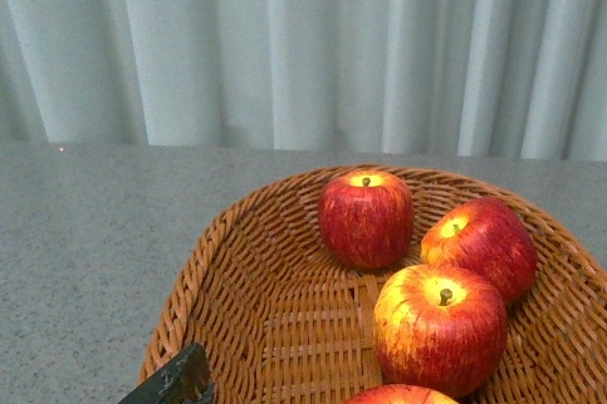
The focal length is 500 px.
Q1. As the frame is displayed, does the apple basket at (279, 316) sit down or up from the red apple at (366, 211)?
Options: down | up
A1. down

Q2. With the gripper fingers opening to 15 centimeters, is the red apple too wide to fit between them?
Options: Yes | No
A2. No

